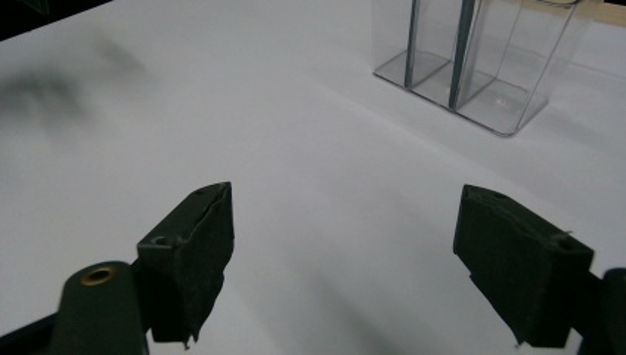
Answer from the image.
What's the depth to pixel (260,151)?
The camera is 237 millimetres from pixel (260,151).
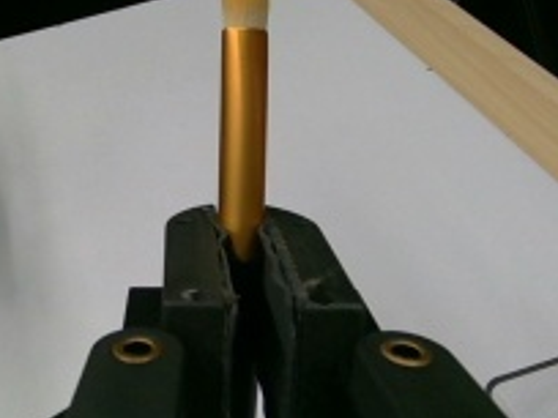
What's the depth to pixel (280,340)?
The camera is 81 millimetres from pixel (280,340).
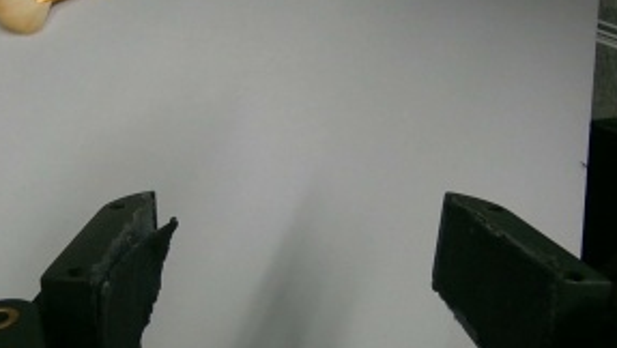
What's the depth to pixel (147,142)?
The camera is 191 millimetres from pixel (147,142).
